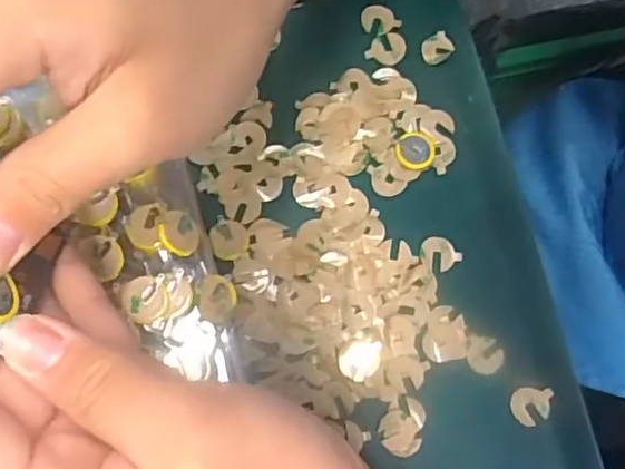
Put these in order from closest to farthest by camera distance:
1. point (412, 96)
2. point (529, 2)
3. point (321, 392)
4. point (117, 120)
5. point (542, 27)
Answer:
point (117, 120) → point (321, 392) → point (412, 96) → point (542, 27) → point (529, 2)

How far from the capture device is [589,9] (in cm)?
52.5

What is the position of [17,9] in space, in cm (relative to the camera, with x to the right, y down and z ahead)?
(-6.9, -5.2, 15.6)

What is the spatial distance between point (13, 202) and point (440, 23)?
25.6 centimetres

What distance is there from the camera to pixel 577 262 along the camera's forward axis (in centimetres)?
45.2

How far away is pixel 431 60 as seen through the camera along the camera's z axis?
1.170ft

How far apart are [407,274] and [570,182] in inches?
7.81

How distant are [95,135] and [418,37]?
8.95 inches

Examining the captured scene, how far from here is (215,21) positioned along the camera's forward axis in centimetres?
19.2

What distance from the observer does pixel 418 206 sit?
0.34 m

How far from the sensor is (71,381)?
0.597ft

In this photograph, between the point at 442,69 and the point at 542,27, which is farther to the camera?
the point at 542,27

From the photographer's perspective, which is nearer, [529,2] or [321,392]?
[321,392]

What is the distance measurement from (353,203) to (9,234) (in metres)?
0.18

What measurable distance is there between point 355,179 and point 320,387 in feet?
0.34

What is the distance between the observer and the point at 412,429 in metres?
0.30

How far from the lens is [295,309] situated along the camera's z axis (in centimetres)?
31.4

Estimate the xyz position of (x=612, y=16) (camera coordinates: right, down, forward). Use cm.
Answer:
(23.2, -16.8, 52.9)

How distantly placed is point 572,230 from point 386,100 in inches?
7.40

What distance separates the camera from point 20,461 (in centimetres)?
16.1

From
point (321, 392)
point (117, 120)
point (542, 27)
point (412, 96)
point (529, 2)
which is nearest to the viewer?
point (117, 120)

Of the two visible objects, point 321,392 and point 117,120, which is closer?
point 117,120

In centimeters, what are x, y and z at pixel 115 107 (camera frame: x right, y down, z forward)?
(-5.3, -3.4, 17.9)
